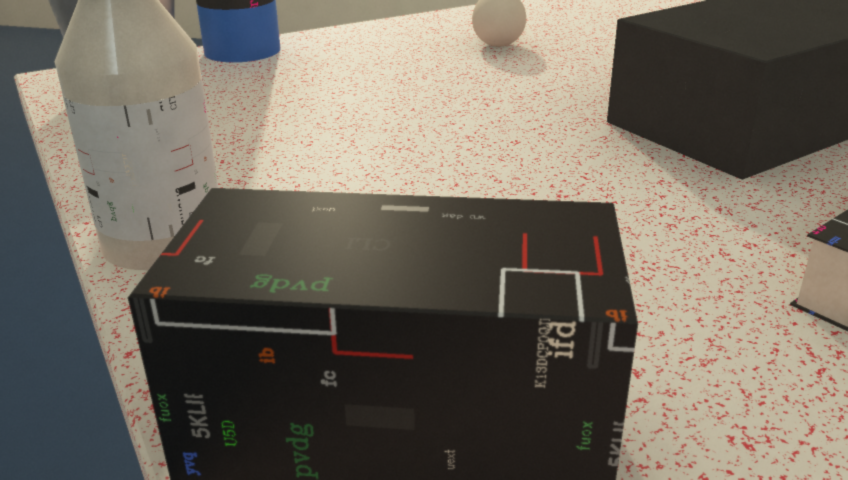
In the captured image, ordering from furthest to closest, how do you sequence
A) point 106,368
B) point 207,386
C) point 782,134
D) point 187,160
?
point 106,368
point 782,134
point 187,160
point 207,386

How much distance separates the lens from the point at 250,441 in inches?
8.99

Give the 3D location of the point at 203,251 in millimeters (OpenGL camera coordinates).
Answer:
(-61, -3, -226)

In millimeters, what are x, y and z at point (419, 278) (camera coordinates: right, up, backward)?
(-1, -10, -212)

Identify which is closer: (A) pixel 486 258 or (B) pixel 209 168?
(A) pixel 486 258

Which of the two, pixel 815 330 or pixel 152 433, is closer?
pixel 152 433

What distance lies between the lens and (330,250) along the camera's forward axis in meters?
0.225

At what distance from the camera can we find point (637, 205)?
0.406 metres

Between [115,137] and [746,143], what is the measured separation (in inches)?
12.04

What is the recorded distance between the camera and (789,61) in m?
0.407

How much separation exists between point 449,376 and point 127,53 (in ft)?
0.638

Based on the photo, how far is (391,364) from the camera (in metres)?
0.209

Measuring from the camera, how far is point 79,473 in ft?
4.283

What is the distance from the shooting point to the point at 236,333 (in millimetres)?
210

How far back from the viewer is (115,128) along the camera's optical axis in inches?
12.79

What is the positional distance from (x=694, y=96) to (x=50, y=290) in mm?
1661

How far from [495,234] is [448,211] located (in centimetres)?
2.0
